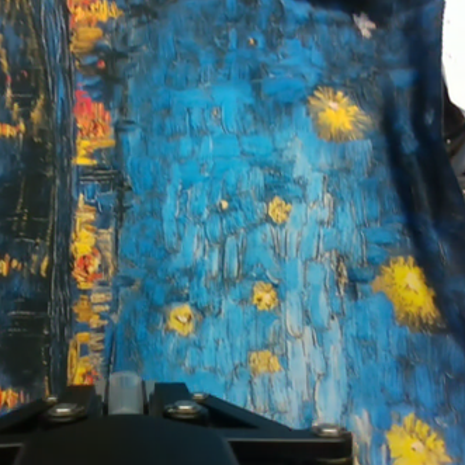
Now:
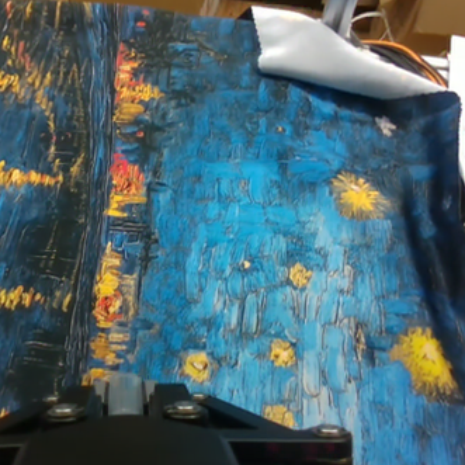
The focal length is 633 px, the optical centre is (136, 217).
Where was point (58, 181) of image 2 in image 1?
[20, 131]
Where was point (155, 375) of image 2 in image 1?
[140, 333]
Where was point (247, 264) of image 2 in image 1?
[225, 204]
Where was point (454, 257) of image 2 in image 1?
[437, 176]
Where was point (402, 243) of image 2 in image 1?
[383, 165]
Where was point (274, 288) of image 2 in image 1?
[254, 227]
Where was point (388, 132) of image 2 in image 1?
[367, 33]
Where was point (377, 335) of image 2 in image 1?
[358, 266]
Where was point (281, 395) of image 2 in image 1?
[266, 339]
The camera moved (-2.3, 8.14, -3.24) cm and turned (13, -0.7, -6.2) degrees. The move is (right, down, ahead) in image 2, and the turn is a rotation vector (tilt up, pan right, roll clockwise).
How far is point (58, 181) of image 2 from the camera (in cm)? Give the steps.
Match in image 1: (20, 131)
Lens distortion: small
Corrected for the turn = (20, 131) rotated by (-13, 0.7, 6.2) degrees = (31, 264)
Parallax in y = 264 − 181 = 83 px
Pixels from centre = 264 − 217 = 47 px
Depth = (focal length × move down − pixels from centre × move ahead) ÷ parallax = (633 × 8.14 − 47 × (-3.24)) ÷ 83 = (5152.62 − (-152.28)) ÷ 83 = 5304.9 ÷ 83 = 63.9 cm
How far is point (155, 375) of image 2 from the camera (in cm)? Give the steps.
Match in image 1: (140, 333)
Lens distortion: small
Corrected for the turn = (140, 333) rotated by (-13, 0.7, 6.2) degrees = (127, 491)
Parallax in y = 491 − 375 = 116 px
Pixels from centre = 491 − 217 = 274 px
Depth = (focal length × move down − pixels from centre × move ahead) ÷ parallax = (633 × 8.14 − 274 × (-3.24)) ÷ 116 = (5152.62 − (-887.76)) ÷ 116 = 6040.38 ÷ 116 = 52.1 cm
